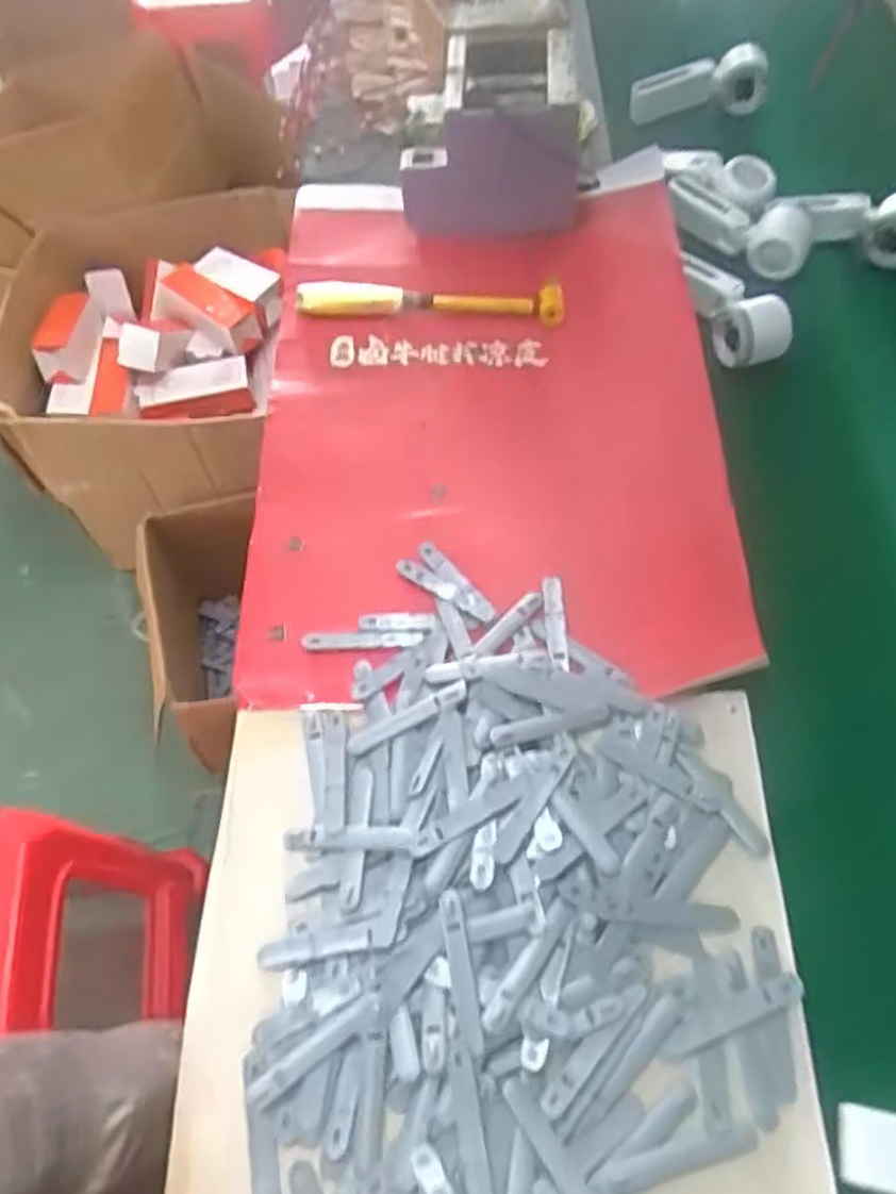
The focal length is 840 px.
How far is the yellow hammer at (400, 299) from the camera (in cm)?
83.6
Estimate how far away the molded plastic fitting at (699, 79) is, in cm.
99.5
